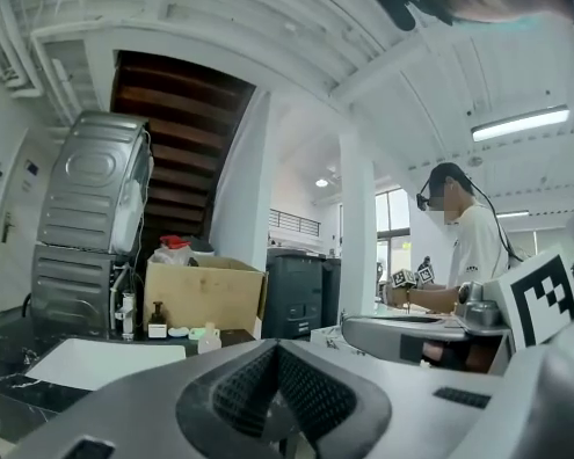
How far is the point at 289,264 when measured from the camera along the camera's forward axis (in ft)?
4.30

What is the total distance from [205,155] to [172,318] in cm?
182.4

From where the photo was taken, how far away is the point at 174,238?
89.4 cm

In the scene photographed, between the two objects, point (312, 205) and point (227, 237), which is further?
point (312, 205)

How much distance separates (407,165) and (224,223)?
9.584ft

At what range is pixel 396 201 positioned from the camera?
18.723ft

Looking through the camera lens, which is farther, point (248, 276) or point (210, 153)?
point (210, 153)

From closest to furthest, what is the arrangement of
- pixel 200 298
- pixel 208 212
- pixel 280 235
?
pixel 200 298, pixel 208 212, pixel 280 235

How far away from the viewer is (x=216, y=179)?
2.09 m

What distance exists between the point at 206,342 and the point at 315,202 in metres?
5.35

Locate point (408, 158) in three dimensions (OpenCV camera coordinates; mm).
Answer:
(1861, -1142, 2382)

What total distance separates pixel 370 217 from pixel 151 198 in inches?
97.69

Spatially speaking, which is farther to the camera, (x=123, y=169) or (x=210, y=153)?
(x=210, y=153)

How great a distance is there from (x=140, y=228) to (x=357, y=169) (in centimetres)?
185.3

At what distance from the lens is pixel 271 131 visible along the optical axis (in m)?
1.31

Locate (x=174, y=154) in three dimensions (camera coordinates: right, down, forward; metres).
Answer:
(-1.195, -0.846, 1.660)

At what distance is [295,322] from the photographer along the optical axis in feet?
3.99

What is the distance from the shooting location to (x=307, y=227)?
5263mm

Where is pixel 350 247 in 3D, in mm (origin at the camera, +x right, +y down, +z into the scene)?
(551, 147, 1466)

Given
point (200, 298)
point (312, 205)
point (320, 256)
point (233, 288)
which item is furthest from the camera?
point (312, 205)

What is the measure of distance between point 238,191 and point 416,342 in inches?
65.28

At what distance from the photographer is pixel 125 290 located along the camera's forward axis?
0.81 metres

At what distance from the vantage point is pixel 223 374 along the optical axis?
0.05m
